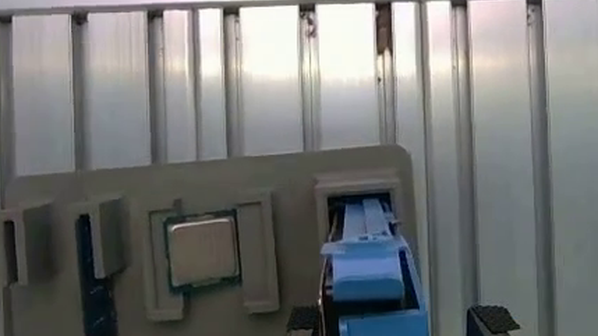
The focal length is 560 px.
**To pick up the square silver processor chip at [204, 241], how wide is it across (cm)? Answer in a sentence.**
The span of the square silver processor chip at [204, 241] from edge to edge is 3.2 centimetres.

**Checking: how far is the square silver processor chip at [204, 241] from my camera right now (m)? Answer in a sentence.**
The camera sees the square silver processor chip at [204, 241] at a depth of 0.270 metres.

